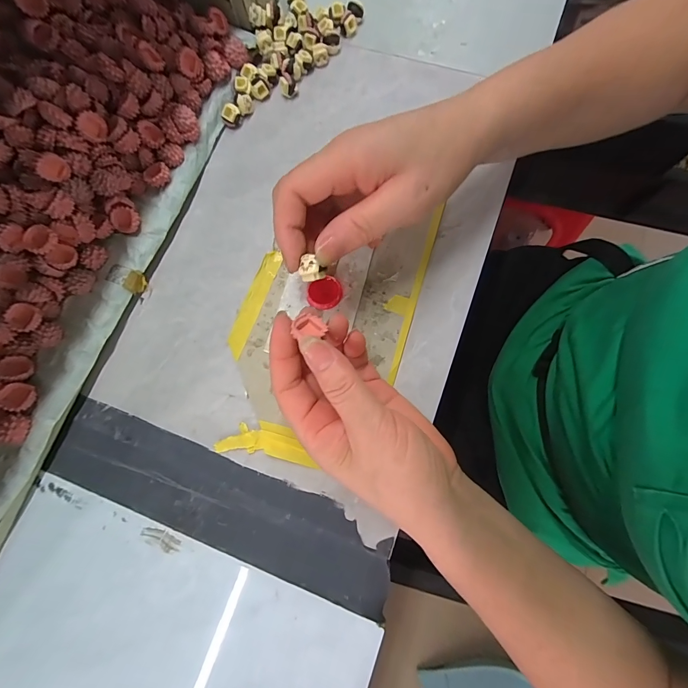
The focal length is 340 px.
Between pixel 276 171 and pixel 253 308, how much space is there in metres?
0.123

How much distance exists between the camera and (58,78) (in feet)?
0.815

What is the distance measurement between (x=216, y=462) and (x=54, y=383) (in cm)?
13.0

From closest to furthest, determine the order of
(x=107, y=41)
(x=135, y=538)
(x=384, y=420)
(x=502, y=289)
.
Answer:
(x=384, y=420), (x=135, y=538), (x=107, y=41), (x=502, y=289)

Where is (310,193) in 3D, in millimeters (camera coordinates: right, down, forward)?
(-18, -83, 187)

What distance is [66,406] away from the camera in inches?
9.68

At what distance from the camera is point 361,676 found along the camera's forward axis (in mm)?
200

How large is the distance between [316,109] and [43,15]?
21.0 centimetres

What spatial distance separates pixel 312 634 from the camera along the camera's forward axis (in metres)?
0.209

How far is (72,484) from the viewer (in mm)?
243

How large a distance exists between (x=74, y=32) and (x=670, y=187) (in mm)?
728

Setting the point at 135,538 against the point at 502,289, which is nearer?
the point at 135,538

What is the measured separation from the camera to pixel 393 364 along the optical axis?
0.251 metres

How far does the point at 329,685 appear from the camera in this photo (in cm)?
19.9

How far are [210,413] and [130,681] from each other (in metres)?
0.164

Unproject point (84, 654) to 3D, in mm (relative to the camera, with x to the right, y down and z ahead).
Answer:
(-164, 196, 218)

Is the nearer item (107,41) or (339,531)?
(339,531)

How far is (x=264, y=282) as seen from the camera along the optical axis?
0.881ft

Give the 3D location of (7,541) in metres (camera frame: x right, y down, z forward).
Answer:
(-0.231, 0.135, 0.236)

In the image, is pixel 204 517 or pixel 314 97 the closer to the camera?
pixel 204 517

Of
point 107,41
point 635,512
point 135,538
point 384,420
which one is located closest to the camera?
point 384,420

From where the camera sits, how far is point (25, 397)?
0.234m

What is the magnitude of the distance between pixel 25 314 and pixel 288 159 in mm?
231
